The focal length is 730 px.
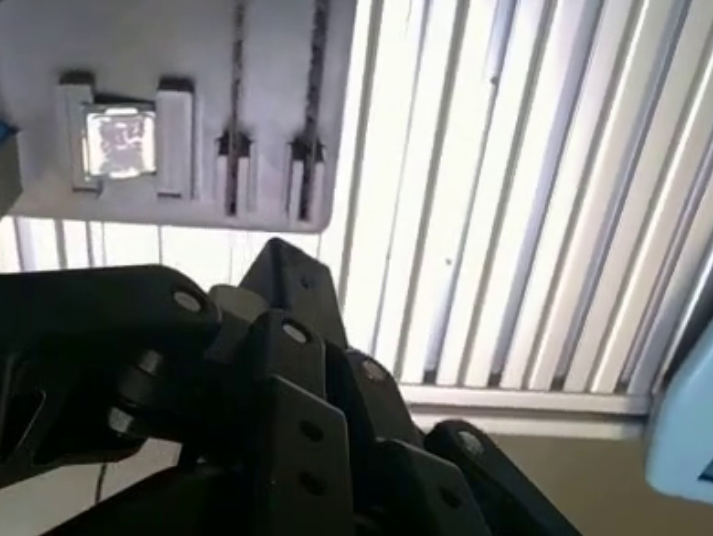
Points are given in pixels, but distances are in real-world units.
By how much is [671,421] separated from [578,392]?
2.08 inches

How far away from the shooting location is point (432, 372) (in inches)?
17.66

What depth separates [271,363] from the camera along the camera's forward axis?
0.346ft

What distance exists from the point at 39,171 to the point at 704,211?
1.145 feet

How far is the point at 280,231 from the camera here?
1.250ft

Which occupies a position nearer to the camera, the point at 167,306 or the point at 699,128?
the point at 167,306

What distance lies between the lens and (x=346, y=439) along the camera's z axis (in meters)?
0.094

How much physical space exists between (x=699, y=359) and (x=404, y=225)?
0.180m

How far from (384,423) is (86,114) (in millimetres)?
276

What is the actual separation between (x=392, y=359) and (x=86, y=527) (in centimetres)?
37.4

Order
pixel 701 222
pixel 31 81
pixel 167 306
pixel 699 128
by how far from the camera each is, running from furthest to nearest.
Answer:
1. pixel 701 222
2. pixel 699 128
3. pixel 31 81
4. pixel 167 306

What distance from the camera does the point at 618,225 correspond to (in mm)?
409

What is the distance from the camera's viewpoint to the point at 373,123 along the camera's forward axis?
36.8cm

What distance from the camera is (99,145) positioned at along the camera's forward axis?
1.114ft

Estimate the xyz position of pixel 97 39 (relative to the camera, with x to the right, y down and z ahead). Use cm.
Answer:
(-11.9, -10.6, 32.6)

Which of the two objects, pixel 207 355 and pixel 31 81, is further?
pixel 31 81

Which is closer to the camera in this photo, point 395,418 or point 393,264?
point 395,418

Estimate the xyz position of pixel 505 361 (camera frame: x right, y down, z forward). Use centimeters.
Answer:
(8.8, 5.7, 44.8)

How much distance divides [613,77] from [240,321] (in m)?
0.303

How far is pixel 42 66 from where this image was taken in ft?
1.078

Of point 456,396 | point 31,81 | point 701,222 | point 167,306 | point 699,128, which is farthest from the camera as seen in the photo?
point 456,396

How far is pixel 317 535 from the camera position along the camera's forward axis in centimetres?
7.3

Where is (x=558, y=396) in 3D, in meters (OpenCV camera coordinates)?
(0.123, 0.080, 0.461)
